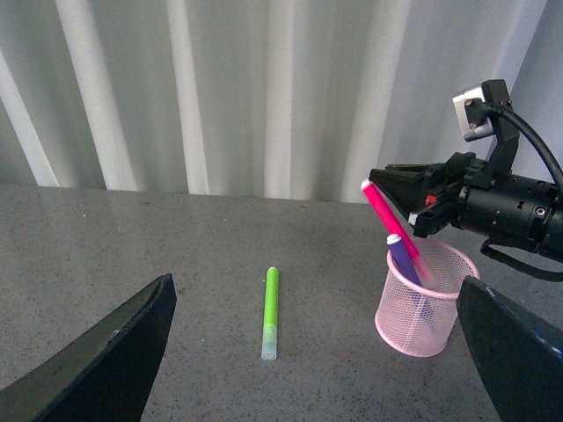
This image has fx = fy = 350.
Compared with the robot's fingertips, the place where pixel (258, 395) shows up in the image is lower.
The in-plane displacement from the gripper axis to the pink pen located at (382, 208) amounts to 86mm right and 89mm down.
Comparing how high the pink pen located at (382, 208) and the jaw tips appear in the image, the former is higher.
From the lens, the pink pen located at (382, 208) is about 329mm away.
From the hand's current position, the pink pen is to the right.
